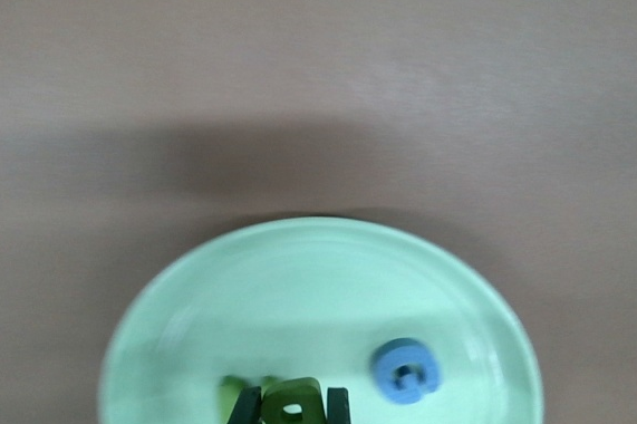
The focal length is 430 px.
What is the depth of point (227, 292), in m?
0.201
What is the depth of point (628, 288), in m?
0.198
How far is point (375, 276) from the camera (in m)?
0.197
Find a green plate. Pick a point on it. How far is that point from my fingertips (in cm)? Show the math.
Where the fingertips would meet: pixel (293, 411), depth ≈ 16.4 cm
Green plate: pixel (292, 297), depth ≈ 20.2 cm
Forward = object depth - fingertip depth = 20.2 - 16.4 = 3.8 cm
Right of the fingertips ≈ -0.3 cm
Down from the fingertips ≈ -3.9 cm
Straight-line distance = √(forward² + right² + down²) = √(3.8² + (-0.3)² + (-3.9)²) = 5.5 cm
